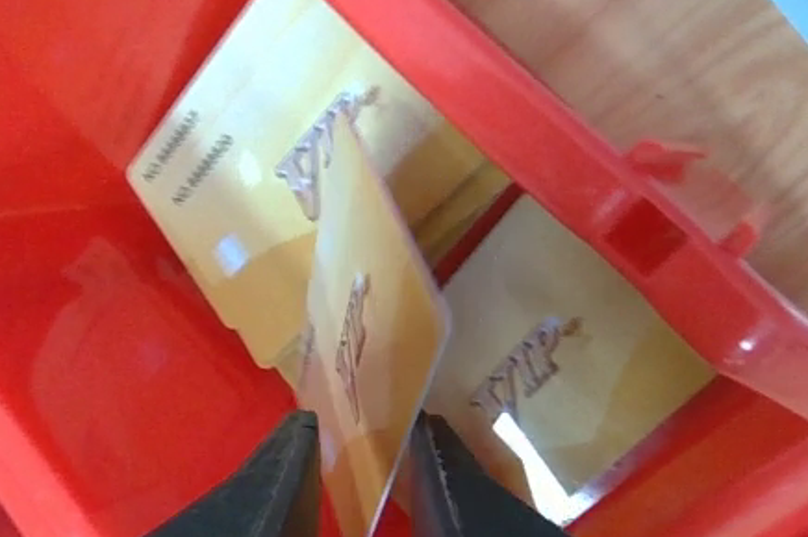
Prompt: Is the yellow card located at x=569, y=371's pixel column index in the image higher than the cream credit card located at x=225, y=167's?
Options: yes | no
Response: yes

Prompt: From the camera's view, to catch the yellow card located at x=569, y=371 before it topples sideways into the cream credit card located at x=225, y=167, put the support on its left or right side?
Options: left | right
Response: left

